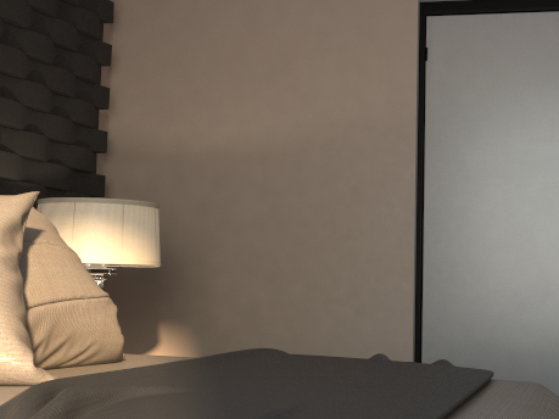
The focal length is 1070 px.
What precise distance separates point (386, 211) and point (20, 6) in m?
1.72

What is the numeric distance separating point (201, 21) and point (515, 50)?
1.46 metres

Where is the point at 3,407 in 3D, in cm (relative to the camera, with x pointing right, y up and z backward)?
(-39, -28, -156)

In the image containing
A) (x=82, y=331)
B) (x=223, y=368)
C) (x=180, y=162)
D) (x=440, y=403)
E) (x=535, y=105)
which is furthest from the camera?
(x=180, y=162)

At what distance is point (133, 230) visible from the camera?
3.83 meters

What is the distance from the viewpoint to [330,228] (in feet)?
15.5

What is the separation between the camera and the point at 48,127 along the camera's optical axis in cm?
443

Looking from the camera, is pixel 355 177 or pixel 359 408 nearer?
pixel 359 408

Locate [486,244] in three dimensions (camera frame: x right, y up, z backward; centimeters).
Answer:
(89, -15, -456)

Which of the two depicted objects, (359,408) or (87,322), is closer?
(359,408)

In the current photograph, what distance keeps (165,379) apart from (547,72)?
3065mm

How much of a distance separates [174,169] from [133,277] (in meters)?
0.52

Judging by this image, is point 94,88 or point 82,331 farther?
point 94,88

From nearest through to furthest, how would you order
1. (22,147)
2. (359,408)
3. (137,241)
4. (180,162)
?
(359,408) → (137,241) → (22,147) → (180,162)

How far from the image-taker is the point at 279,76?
15.9ft

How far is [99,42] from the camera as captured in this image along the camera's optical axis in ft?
15.9

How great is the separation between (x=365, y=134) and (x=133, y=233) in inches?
51.9

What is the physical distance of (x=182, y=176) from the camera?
4.95 meters

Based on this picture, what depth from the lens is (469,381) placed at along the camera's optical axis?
2235mm

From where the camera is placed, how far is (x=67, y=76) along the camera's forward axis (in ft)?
14.9

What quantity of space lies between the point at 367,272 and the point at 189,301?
83cm

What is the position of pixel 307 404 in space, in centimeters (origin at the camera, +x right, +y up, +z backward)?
(4, -30, -166)

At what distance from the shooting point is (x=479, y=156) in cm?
460
